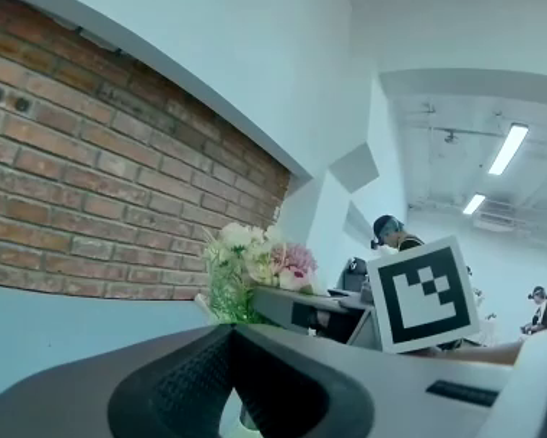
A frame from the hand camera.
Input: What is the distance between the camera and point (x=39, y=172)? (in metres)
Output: 0.321 metres
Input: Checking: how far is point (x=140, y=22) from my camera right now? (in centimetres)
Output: 32.6 centimetres
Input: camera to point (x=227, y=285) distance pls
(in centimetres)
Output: 22.5 centimetres
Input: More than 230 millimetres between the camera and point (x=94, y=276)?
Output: yes
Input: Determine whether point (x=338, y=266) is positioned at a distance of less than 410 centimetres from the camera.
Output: yes
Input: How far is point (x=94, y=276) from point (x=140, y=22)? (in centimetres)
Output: 66.8 centimetres
